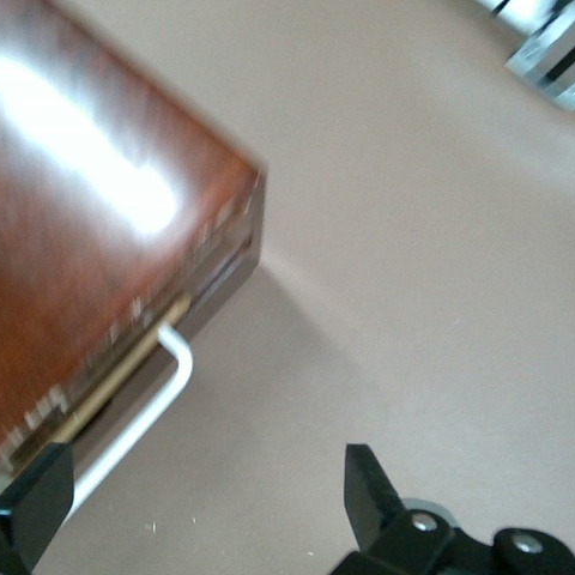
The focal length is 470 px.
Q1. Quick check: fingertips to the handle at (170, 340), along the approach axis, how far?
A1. About 0.105 m.

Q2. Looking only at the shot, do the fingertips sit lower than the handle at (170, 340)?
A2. Yes.

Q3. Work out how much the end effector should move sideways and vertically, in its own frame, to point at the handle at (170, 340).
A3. Move the gripper 0.028 m left and 0.026 m up.

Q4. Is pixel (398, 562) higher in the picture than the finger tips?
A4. No.

